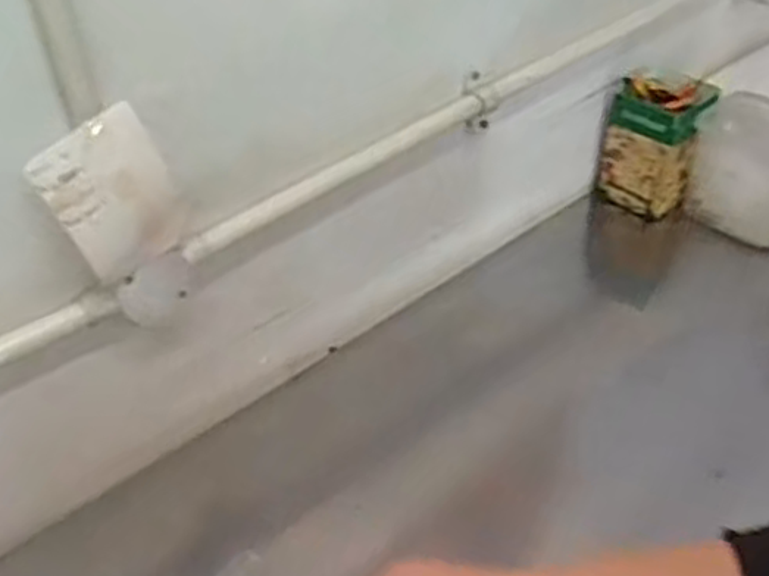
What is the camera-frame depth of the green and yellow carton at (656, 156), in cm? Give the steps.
Edge pixels: (694, 79), (645, 220)
Actual size across the view ≈ 16.6 cm
Apparent size = sqrt((694 - 645)^2 + (220 - 79)^2) = 149 px
Focal length ≈ 890 px
Depth = focal length * actual size / apparent size = 890 * 16.6 / 149 = 99.2 cm
